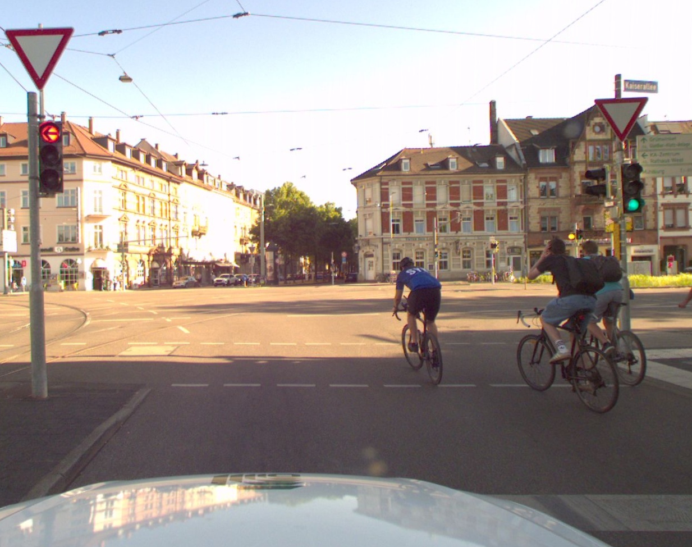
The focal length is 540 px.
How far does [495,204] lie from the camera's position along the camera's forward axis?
200 ft

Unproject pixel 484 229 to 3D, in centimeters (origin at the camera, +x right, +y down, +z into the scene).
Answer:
(1382, -462, 6085)

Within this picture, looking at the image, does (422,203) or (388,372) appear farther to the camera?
(422,203)

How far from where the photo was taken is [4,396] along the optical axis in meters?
5.70

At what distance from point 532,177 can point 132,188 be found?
145 feet

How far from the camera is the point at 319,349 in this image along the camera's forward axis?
10059 millimetres

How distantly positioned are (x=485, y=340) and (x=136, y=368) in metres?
7.13

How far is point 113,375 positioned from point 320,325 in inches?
297

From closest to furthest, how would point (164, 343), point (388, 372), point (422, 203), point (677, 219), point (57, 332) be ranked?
point (388, 372) < point (164, 343) < point (57, 332) < point (422, 203) < point (677, 219)

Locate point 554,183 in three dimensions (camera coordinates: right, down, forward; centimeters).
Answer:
(2253, -1001, 6643)

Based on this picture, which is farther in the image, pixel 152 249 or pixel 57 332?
pixel 152 249

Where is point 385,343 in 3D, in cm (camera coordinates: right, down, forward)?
(68, 135, 1103)

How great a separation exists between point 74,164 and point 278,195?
81.5 ft

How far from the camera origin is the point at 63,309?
20.0m

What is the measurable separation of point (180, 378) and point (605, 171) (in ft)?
24.9

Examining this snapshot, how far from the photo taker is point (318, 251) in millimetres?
79651

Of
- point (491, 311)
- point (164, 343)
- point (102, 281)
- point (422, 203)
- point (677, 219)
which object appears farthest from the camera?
point (677, 219)

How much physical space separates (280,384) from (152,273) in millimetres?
64139

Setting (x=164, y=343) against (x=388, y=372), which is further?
(x=164, y=343)

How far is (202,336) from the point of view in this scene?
11465 mm

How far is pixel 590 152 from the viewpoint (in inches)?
2438

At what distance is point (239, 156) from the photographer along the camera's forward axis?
1922cm

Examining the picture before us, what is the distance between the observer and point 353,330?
43.0ft
